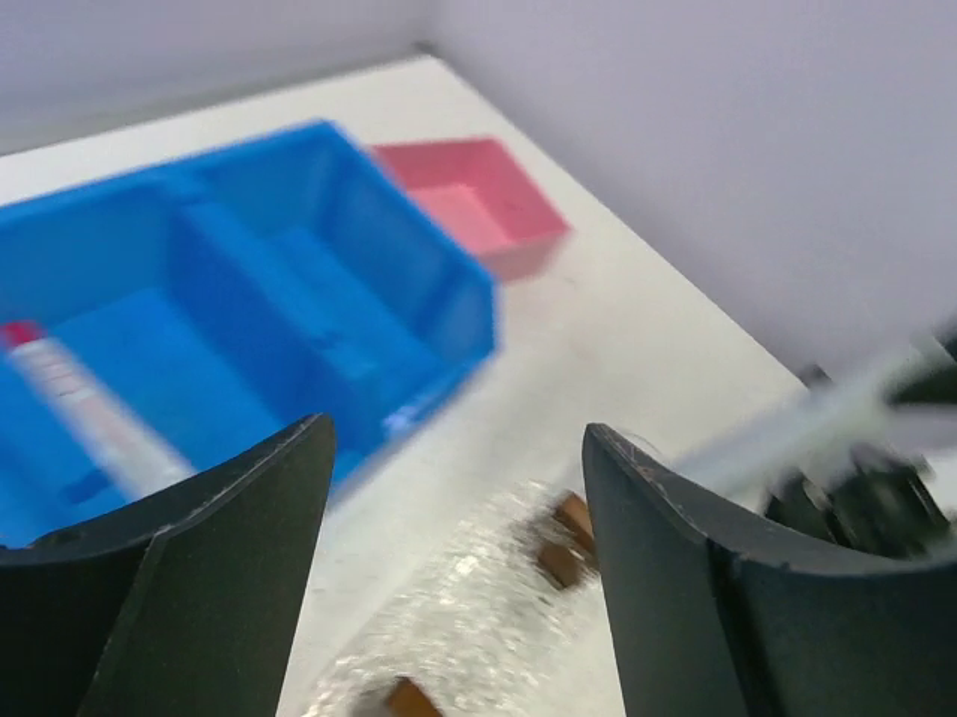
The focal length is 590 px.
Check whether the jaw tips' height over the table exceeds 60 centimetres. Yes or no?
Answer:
no
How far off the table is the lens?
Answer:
approximately 41.4 centimetres
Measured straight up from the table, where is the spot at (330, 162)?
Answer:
approximately 8.9 centimetres
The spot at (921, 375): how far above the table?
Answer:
approximately 31.4 centimetres
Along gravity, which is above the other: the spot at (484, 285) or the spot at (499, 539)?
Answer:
the spot at (484, 285)
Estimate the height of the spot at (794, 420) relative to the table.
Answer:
approximately 27.1 centimetres
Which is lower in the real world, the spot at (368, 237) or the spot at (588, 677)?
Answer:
the spot at (588, 677)
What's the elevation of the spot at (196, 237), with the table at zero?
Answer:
approximately 9.9 centimetres
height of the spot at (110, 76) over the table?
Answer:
approximately 2.3 centimetres
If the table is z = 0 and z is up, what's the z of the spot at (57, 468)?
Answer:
approximately 11.3 centimetres
